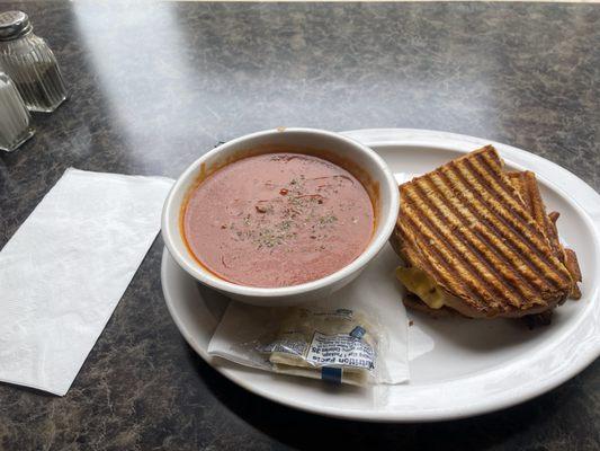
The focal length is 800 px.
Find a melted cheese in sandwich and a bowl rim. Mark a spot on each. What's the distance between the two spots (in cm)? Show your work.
Melted cheese in sandwich: pixel (421, 286), depth ~ 45.4 cm
Bowl rim: pixel (280, 290), depth ~ 41.9 cm
Offset across the image ~ 7.9 cm
Depth offset = 45.4 - 41.9 = 3.5 cm
Total distance = sqrt(offset across the image**2 + depth offset**2) = sqrt(7.9**2 + 3.5**2) = 8.6 cm
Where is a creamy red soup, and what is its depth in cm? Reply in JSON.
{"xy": [278, 219], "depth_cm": 46.9}
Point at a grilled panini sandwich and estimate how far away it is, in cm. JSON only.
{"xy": [477, 242], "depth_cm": 46.1}
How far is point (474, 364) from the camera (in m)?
0.431
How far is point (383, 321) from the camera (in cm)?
45.0
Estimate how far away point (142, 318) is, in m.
0.487
